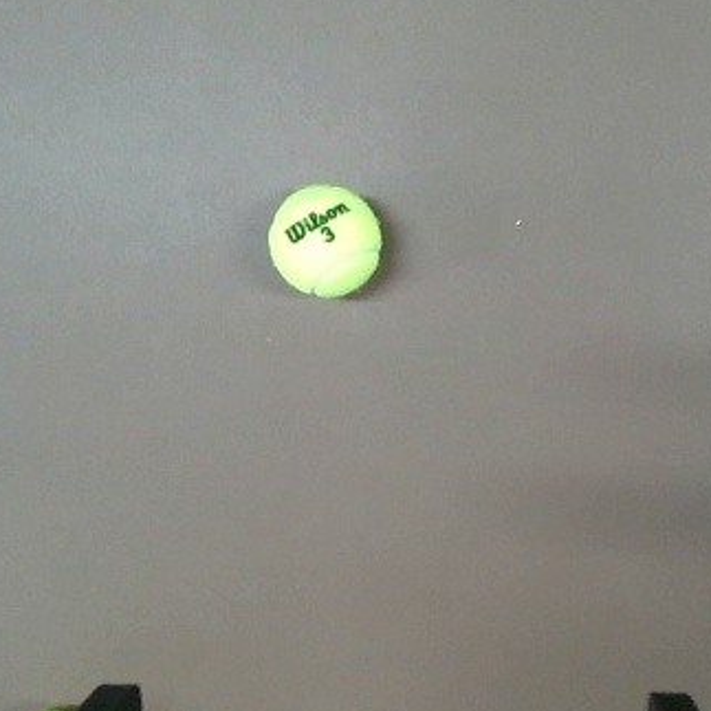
Query: Does the ball have a width larger than 0.16 metres?
Result: No.
Query: How far back from the lens is the ball? Round it.
Result: 0.51 metres.
